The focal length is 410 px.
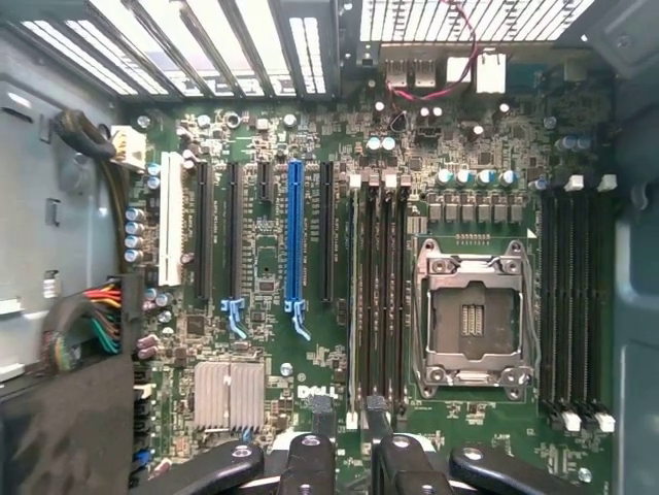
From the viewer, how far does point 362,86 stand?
269 mm

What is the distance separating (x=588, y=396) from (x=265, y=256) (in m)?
0.228

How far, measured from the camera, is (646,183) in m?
0.236

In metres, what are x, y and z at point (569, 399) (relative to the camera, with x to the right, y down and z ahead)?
(0.156, 0.095, 0.259)

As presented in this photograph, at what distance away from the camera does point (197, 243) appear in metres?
0.263

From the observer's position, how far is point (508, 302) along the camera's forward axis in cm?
26.2

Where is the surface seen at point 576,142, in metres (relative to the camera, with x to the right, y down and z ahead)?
(0.159, -0.070, 0.258)

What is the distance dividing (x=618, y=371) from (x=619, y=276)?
6.0cm

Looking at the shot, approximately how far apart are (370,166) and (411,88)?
5.6 centimetres

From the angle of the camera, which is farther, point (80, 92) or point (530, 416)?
point (530, 416)

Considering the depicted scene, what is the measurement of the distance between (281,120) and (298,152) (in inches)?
0.97

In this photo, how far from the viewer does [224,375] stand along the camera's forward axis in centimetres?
26.3

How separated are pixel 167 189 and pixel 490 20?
212 millimetres

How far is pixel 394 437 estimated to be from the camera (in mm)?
114

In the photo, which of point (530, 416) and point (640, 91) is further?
point (530, 416)

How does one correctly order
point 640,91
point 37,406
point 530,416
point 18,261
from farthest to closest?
point 530,416 > point 640,91 > point 18,261 > point 37,406

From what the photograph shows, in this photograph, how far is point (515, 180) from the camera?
264 mm

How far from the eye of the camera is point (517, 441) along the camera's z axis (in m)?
0.263

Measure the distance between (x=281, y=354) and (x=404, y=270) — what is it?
0.322ft

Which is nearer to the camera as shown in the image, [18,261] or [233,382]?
[18,261]

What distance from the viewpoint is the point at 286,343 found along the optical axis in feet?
0.885

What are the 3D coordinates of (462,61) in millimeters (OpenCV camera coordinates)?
(80, -113, 239)

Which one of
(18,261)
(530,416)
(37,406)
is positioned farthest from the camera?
(530,416)
